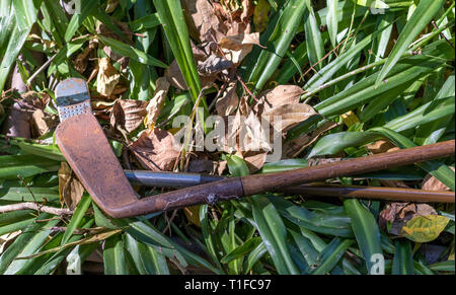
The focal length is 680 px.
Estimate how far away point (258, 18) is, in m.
0.64
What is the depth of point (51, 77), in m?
0.68
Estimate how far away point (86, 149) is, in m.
0.58
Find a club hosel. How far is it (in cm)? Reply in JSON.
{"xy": [182, 198], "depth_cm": 54.7}
